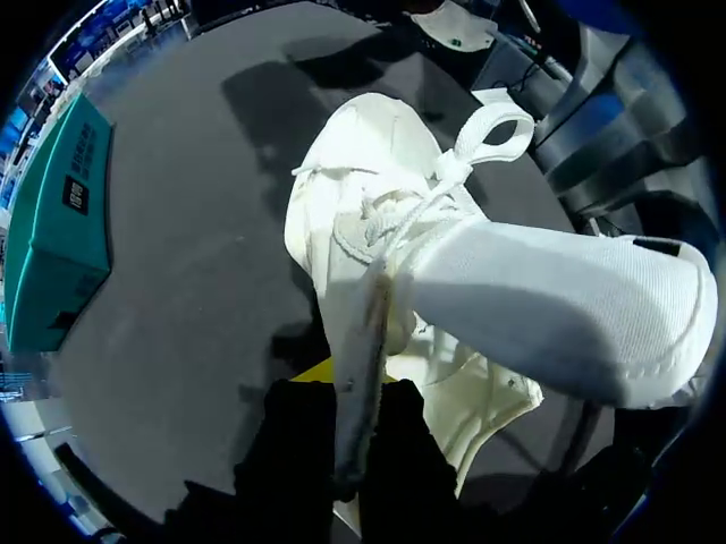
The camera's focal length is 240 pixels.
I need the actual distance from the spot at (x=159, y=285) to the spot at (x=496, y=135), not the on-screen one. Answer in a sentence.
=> The spot at (x=496, y=135) lies at a distance from the spot at (x=159, y=285) of about 48.7 cm.
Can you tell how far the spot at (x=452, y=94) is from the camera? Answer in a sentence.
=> Measured from the camera, the spot at (x=452, y=94) is 28.4 cm away.
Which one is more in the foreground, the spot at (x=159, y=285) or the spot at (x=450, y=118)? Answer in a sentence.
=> Between the spot at (x=159, y=285) and the spot at (x=450, y=118), the one that comes first in depth is the spot at (x=159, y=285).
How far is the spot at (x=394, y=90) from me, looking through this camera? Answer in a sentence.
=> The spot at (x=394, y=90) appears at a camera distance of 27.2 cm.
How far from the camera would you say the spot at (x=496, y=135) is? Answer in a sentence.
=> Looking through the camera, the spot at (x=496, y=135) is about 27.5 cm away.
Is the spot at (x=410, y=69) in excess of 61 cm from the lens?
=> No.
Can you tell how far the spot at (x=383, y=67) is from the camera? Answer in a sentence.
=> The distance between the camera and the spot at (x=383, y=67) comes out to 28.4 cm.
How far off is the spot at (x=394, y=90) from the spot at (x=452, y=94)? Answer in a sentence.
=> The spot at (x=394, y=90) lies at a distance from the spot at (x=452, y=94) of about 10.1 cm.
